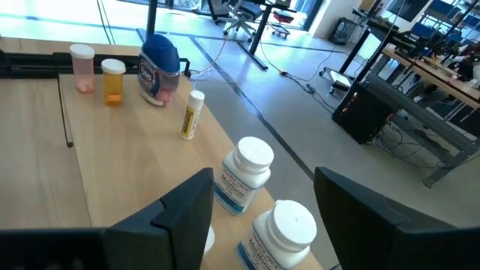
Measured only along the gripper's pointing direction, how far away from the fingertips is the small yellow vial? Use cm.
Around 23 centimetres.
In the wrist view, how should the gripper be shifted to sit in line with the blue-lidded jar? Use cm.
13 centimetres to the left, then 2 centimetres up.
After going 30 centimetres forward, am I still short of the pink bottle?
Nope.
